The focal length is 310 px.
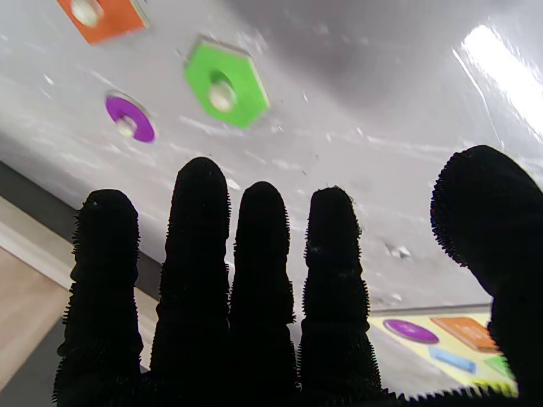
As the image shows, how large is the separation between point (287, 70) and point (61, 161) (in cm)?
35.2

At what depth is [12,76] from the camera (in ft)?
0.828

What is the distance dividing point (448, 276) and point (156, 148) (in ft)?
0.766

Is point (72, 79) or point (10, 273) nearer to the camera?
point (72, 79)

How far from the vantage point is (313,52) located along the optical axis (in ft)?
0.430

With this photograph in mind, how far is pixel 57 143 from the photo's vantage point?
12.88 inches

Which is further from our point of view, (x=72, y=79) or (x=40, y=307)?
(x=40, y=307)

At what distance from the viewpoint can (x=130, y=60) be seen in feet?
0.587

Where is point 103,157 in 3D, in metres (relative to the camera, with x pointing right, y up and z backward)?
(-0.171, 0.047, -0.305)

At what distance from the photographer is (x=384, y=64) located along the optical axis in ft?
0.405

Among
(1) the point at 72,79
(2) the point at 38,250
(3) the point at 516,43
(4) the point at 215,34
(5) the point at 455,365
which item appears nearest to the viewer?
(3) the point at 516,43

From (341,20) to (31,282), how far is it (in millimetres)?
573

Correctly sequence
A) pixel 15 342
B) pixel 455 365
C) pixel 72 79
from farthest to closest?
pixel 15 342, pixel 455 365, pixel 72 79

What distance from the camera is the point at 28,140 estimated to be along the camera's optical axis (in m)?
0.363

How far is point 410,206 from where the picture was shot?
0.178 m

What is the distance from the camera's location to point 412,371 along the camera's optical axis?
0.421m

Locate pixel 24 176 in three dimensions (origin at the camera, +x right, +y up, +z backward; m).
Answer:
(-0.428, 0.047, -0.506)

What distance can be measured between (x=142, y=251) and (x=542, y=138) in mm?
566

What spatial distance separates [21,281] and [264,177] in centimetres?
48.5

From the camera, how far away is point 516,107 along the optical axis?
0.116 meters

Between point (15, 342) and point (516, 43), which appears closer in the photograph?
point (516, 43)

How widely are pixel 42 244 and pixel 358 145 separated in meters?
0.547

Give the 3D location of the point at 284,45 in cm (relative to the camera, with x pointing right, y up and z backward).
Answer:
(0.5, 6.8, -13.4)
